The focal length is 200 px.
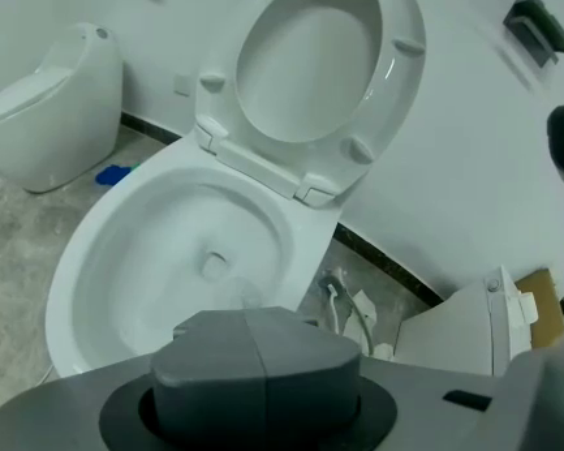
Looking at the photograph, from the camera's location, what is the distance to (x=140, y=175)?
283 mm

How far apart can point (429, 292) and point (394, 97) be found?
3.468ft

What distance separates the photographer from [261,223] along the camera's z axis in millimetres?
434

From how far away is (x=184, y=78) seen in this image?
0.646 metres

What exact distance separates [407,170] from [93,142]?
4.022ft

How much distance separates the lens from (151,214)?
0.338 metres

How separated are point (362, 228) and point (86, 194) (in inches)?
46.75

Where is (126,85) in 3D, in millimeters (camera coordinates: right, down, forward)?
(-737, -738, 701)

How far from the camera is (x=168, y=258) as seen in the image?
0.395 meters

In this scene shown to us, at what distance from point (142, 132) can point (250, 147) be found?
941mm

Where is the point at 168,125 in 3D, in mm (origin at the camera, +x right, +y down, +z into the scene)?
(-533, -504, 818)

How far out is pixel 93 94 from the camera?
464mm

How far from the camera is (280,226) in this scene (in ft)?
1.204

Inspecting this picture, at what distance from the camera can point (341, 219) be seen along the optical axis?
2.838ft

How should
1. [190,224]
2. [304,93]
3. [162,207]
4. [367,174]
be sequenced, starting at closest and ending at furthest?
[304,93]
[162,207]
[190,224]
[367,174]

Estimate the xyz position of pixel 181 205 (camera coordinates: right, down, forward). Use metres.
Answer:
(-0.221, -0.048, 0.401)

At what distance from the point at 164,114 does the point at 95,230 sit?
2.781 ft

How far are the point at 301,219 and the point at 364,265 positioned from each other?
703 millimetres

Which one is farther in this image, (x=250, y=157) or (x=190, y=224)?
(x=190, y=224)

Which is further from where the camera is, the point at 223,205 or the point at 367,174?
the point at 367,174

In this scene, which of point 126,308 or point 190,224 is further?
point 190,224

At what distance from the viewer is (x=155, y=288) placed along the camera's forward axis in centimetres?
34.3

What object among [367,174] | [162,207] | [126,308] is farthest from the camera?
[367,174]
